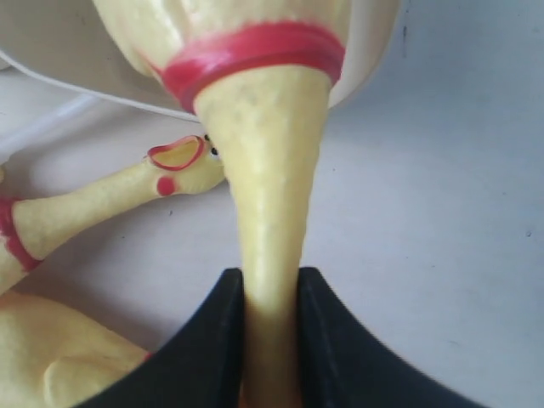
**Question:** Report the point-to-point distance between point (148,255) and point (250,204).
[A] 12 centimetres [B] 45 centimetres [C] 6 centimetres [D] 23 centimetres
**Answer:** [D] 23 centimetres

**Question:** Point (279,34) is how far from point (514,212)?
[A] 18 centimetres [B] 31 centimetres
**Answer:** [B] 31 centimetres

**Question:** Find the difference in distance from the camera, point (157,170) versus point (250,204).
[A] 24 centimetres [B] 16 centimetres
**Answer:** [B] 16 centimetres

